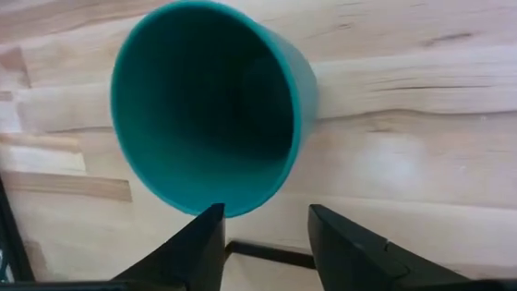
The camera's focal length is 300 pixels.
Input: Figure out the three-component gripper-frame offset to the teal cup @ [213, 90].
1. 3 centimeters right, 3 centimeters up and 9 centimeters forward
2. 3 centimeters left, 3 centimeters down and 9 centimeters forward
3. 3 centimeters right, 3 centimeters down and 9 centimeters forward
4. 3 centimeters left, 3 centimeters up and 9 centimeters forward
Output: 4. 3 centimeters left, 3 centimeters up and 9 centimeters forward
